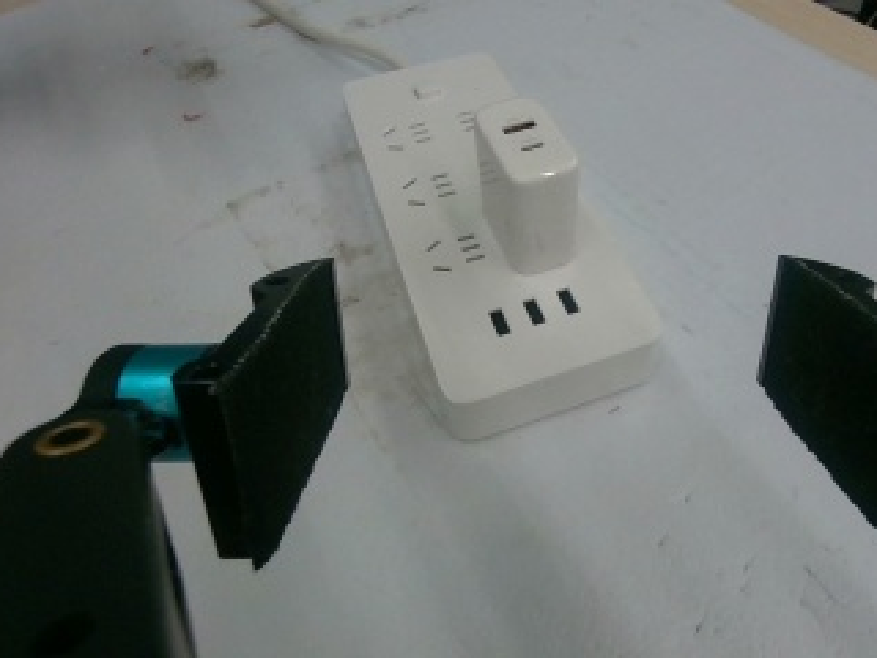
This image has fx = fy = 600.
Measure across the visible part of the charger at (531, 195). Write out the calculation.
Actual size ≈ 6.6 cm
Edge pixels: (524, 99), (537, 274)
Size in the image = √((537 − 524)² + (274 − 99)²) = 175 px
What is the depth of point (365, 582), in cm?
19.9
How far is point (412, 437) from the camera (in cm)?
23.0
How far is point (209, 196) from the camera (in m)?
0.318
